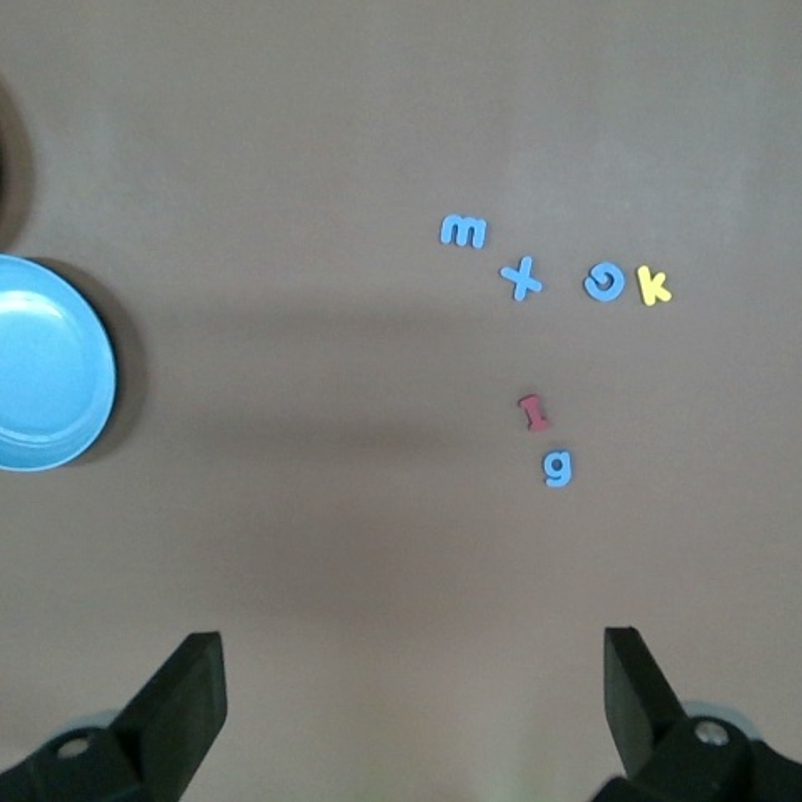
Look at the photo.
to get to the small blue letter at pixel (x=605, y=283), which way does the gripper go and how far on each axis 140 mm right, 117 mm up and 402 mm forward
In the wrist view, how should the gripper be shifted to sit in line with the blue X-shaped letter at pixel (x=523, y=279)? 71 mm right and 120 mm up
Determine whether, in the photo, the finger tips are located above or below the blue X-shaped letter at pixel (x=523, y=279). below
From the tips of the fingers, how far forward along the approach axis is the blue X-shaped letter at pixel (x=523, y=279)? around 406 mm
